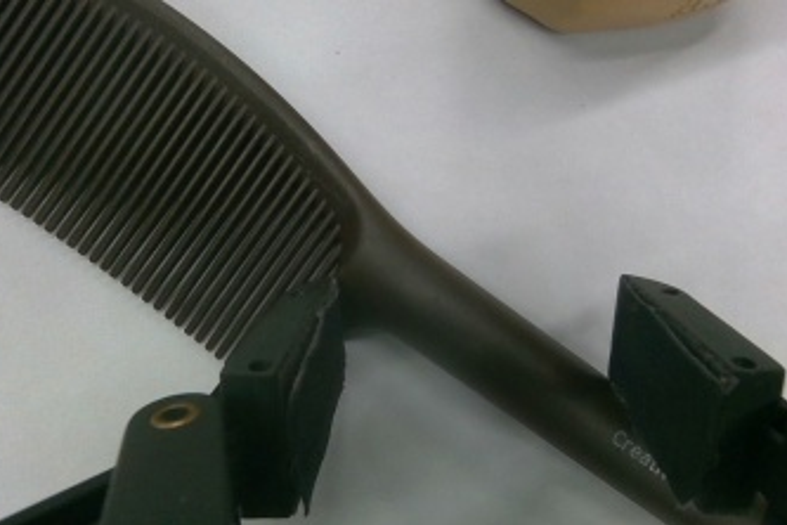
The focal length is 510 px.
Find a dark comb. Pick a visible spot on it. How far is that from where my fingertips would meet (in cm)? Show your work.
Where the fingertips would meet: pixel (471, 318), depth ≈ 11.4 cm
Dark comb: pixel (83, 121), depth ≈ 10.6 cm
Ahead = object depth − fingertip depth = 10.6 − 11.4 = -0.8 cm
Right of the fingertips ≈ -8.1 cm
Down from the fingertips ≈ -4.1 cm
Distance = √(ahead² + right² + down²) = √((-0.8)² + (-8.1)² + (-4.1)²) = 9.1 cm
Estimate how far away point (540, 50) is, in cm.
13.1
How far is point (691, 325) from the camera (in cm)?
7.6
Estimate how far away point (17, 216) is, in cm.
10.5
